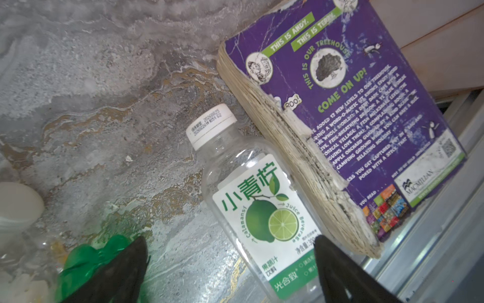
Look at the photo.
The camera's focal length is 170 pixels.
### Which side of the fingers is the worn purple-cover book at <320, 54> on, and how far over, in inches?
Right: 2.7 inches.

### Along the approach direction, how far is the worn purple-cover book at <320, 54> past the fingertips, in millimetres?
Approx. 90 millimetres.

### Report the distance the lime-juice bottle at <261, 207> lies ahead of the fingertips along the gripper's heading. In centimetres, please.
Approx. 3.1 centimetres.

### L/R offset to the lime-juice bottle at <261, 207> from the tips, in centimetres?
Right: 2.0 centimetres.

